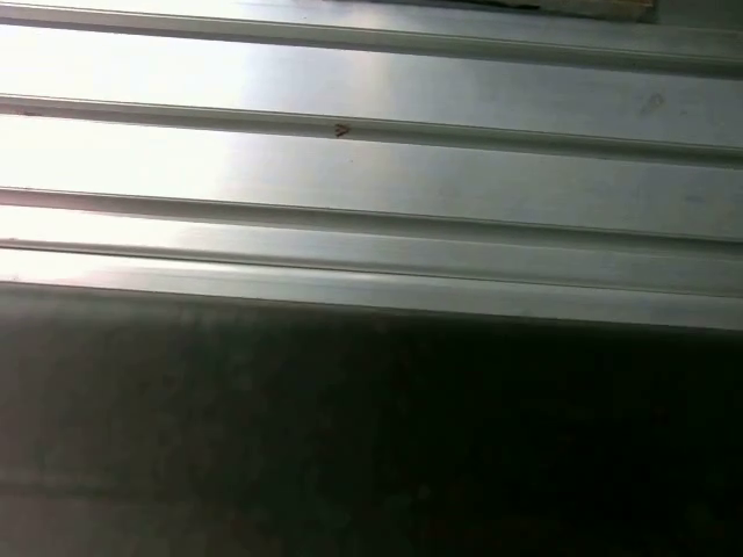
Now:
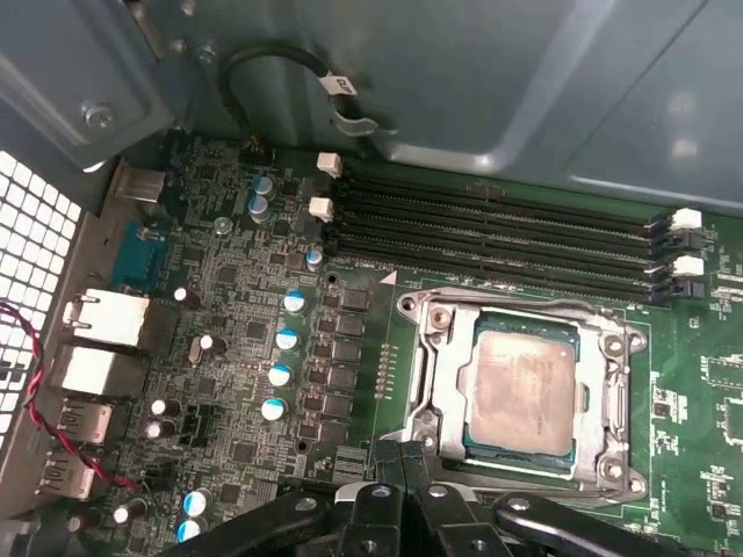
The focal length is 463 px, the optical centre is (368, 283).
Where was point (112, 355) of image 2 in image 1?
out of view
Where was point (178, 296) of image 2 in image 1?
out of view
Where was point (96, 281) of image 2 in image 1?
out of view
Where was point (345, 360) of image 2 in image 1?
out of view
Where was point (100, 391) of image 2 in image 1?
out of view
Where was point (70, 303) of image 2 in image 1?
out of view
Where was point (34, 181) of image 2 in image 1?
out of view
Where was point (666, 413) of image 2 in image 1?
out of view
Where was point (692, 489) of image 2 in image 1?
out of view
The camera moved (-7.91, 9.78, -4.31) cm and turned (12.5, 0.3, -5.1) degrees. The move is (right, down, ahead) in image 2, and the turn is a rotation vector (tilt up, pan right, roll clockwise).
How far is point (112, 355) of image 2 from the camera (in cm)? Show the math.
Same point in image 1: out of view, so can't triangulate
Estimated depth: about 15.2 cm
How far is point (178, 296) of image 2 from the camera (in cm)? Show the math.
Same point in image 1: out of view, so can't triangulate
Estimated depth: about 17.4 cm
